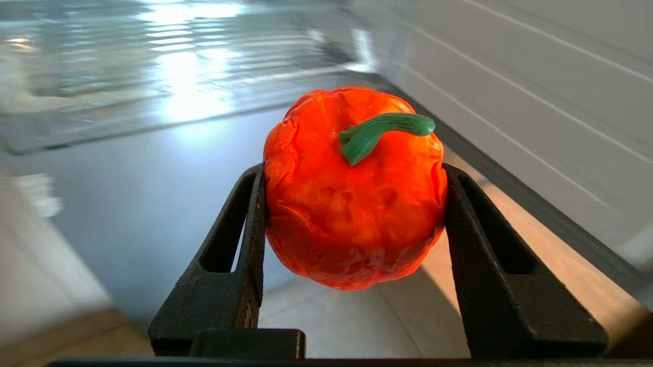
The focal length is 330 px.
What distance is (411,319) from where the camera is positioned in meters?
1.056

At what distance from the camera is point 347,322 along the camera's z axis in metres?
1.039

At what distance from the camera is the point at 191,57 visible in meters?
0.494

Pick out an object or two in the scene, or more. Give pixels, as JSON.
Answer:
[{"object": "bumpy orange-red tangerine", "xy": [352, 214]}, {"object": "green stem", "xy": [380, 132]}]

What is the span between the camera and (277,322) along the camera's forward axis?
1018mm

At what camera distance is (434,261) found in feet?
3.934

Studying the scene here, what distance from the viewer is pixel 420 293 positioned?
111.8cm

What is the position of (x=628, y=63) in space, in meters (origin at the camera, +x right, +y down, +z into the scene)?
(0.239, -0.096, 0.261)

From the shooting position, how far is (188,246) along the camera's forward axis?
0.753 meters

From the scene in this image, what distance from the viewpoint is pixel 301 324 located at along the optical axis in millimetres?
1023
